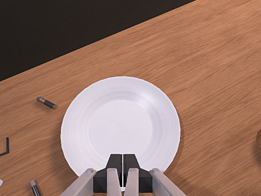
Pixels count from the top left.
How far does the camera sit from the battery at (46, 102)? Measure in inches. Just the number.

12.7

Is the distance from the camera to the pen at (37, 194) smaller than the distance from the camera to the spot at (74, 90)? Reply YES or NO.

YES

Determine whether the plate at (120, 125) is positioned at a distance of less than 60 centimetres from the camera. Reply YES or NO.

YES

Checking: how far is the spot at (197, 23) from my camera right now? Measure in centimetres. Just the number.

43.7

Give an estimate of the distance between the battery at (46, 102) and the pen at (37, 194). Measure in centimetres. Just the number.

15.8

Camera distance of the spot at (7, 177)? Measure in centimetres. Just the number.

26.4

